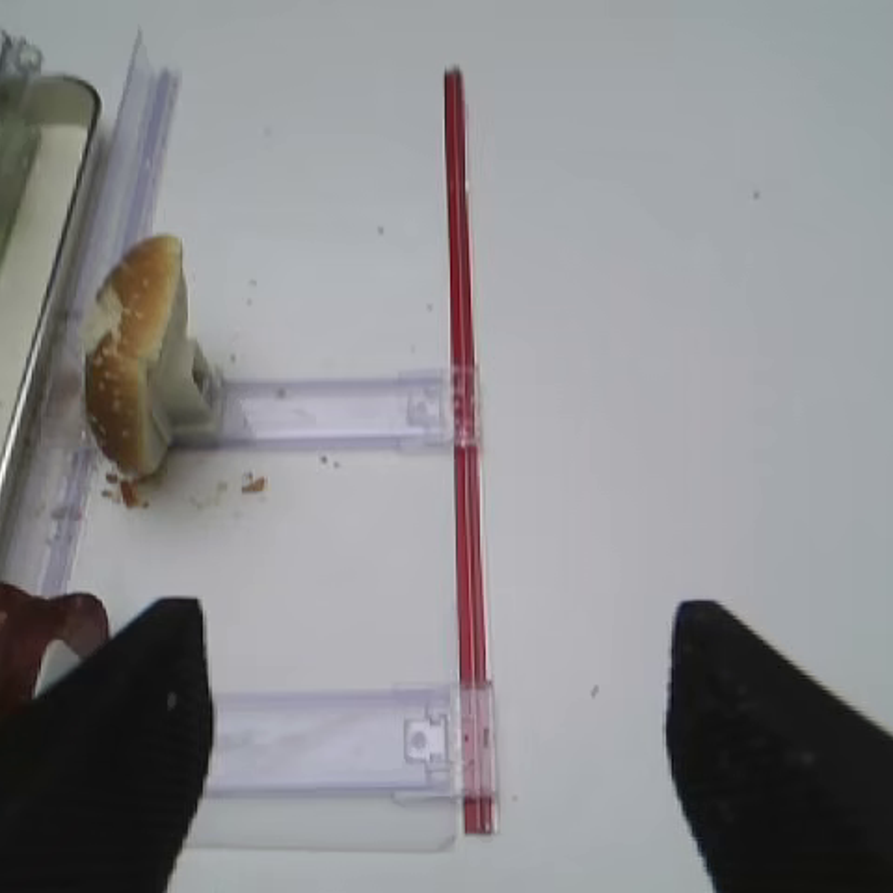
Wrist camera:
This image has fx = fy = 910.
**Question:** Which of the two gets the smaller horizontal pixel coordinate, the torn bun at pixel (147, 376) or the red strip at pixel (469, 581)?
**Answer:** The torn bun

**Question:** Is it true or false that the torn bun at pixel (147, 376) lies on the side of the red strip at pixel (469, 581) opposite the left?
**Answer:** False

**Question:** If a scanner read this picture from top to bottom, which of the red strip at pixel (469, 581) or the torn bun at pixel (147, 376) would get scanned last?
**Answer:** The red strip

